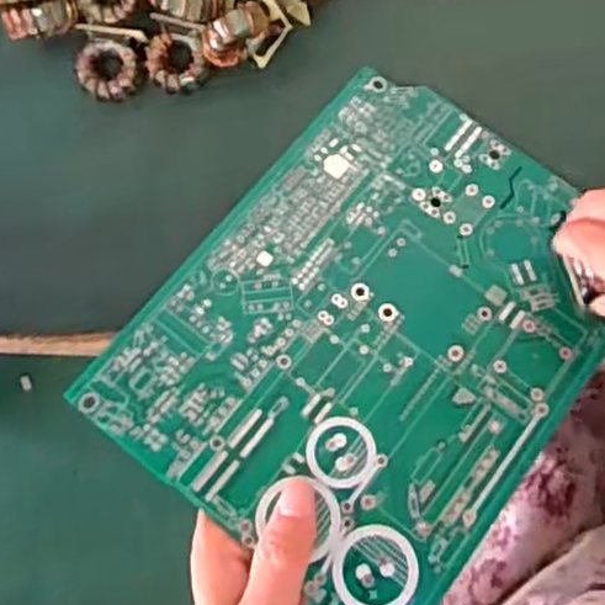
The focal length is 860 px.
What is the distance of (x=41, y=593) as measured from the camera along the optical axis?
1173 millimetres

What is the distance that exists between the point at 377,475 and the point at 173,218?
0.18 meters

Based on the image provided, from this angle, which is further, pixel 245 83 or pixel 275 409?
pixel 245 83

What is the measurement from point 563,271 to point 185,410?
18.4cm

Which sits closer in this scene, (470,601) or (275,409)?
(275,409)

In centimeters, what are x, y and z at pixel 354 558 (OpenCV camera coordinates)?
(2.2, 10.5, 36.3)

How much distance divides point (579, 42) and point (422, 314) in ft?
0.54

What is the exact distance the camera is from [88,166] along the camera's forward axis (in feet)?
1.52

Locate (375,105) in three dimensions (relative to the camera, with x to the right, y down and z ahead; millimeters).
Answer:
(36, -99, 428)

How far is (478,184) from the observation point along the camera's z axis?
1.364 ft

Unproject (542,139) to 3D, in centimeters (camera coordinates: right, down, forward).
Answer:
(12.2, -8.2, 42.9)

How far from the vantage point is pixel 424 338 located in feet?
1.29

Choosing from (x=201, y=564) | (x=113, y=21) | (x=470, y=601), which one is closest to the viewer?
(x=201, y=564)

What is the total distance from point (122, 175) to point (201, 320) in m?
0.12

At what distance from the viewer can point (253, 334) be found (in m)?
0.39

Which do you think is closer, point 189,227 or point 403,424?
point 403,424

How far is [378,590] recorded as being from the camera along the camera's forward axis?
359mm

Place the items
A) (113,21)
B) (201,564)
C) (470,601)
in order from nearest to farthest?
(201,564)
(113,21)
(470,601)

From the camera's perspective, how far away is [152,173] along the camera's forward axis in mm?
462

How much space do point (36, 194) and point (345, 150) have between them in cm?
16.9

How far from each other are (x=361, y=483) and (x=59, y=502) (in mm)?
917

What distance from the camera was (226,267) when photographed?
1.309 ft

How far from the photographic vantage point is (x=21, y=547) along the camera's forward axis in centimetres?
119.8
